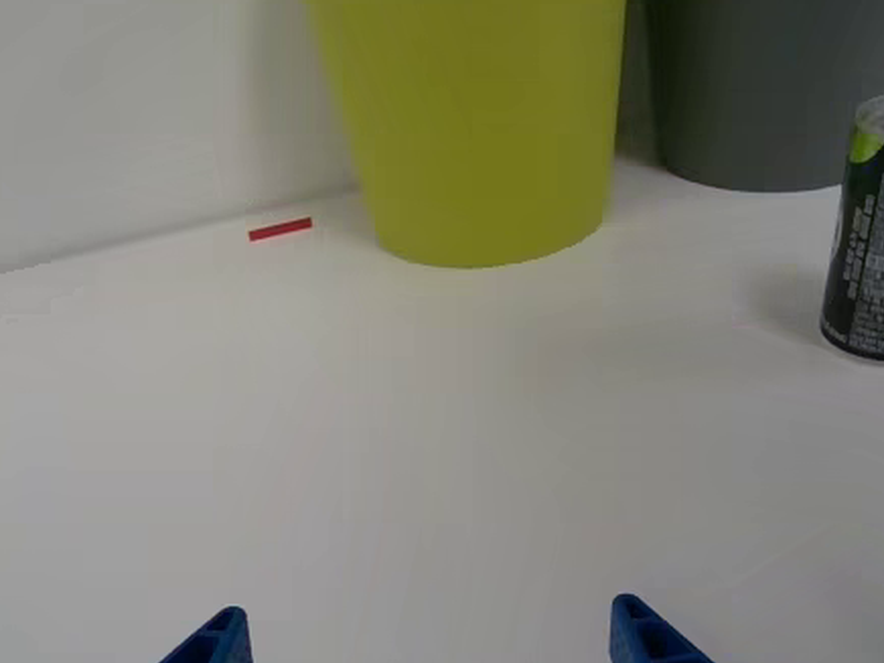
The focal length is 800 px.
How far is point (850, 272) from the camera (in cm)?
34.0
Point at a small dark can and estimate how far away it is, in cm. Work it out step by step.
Pixel: (880, 232)
Endpoints: (872, 98), (872, 359)
Apparent size = 359 - 98 = 261 px
True size ≈ 11.0 cm
Depth = focal length · true size / apparent size = 800 · 11.0 / 261 = 33.7 cm
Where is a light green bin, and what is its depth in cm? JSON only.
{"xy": [475, 19], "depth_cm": 38.7}
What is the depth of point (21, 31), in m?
0.498
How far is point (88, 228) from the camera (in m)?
0.583
